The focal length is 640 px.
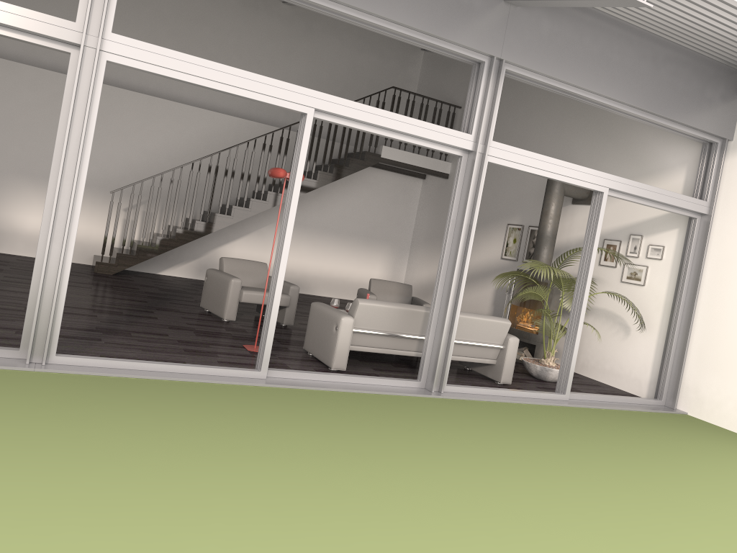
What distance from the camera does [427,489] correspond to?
3.46m

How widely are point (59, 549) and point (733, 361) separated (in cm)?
661

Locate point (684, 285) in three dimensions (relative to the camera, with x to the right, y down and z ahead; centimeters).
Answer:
(355, 38, 717)

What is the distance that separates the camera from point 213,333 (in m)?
6.75

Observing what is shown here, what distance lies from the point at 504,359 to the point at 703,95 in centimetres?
353

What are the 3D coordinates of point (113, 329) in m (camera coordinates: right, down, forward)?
(-2.41, 0.73, 6.03)

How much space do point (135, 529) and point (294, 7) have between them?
11894mm

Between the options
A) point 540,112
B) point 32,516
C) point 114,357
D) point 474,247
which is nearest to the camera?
point 32,516

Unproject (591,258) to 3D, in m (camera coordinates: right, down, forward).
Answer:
(2.25, 0.06, 6.45)

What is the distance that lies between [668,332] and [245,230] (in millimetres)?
7349

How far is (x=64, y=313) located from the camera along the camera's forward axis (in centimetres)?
634

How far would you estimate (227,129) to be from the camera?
1145cm

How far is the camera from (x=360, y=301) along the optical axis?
235 inches

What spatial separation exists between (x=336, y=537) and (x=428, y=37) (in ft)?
13.5

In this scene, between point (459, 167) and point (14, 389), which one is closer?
point (14, 389)

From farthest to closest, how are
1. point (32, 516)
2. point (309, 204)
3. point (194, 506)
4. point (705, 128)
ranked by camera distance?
point (309, 204) > point (705, 128) > point (194, 506) > point (32, 516)

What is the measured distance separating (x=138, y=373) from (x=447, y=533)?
2.66 meters

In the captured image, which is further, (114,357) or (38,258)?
(114,357)

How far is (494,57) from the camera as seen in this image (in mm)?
5672

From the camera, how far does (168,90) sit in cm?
1191

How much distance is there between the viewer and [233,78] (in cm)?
478

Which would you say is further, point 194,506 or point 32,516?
point 194,506

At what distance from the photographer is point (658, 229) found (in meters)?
7.77
